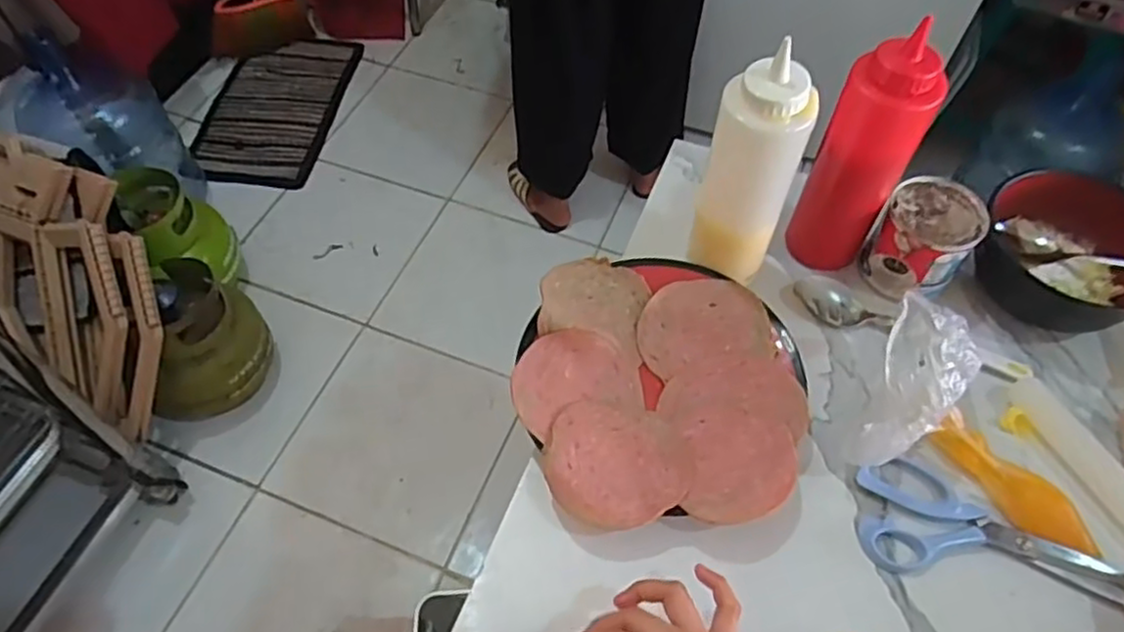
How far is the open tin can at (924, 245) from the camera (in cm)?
58.7
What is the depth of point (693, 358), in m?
0.528
